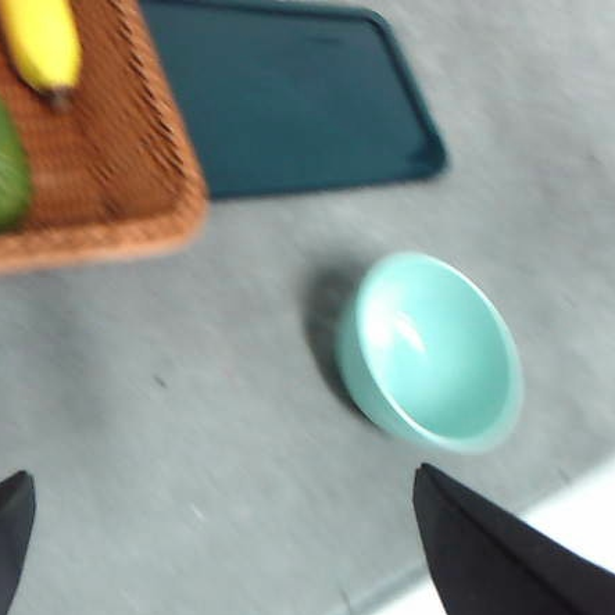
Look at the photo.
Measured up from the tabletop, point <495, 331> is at 5.2 centimetres.
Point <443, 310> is 3.2 centimetres above the tabletop.
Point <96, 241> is 6.2 centimetres above the tabletop.
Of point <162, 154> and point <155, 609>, point <155, 609> is lower.
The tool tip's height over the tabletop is 20.6 centimetres.
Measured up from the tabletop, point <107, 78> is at 3.7 centimetres.
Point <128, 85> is 4.8 centimetres above the tabletop.
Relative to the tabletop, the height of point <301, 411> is 0.0 centimetres.
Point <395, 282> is 3.2 centimetres above the tabletop.
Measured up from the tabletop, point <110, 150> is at 2.5 centimetres.
